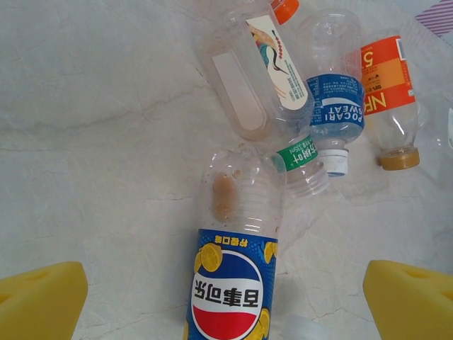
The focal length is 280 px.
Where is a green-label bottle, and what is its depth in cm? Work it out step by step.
Position in the image: (301, 159)
Opposite edges: (226, 111), (307, 86)
Apparent span = sqrt((307 - 226)^2 + (111 - 86)^2) = 85 px
Actual span: about 7.2 cm
Depth = focal length * actual span / apparent span = 280 * 7.2 / 85 = 23.7 cm
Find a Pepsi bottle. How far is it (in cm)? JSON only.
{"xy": [232, 280], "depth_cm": 17.0}
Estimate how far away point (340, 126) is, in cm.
25.0
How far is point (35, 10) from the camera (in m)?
0.192
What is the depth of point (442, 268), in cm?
38.6
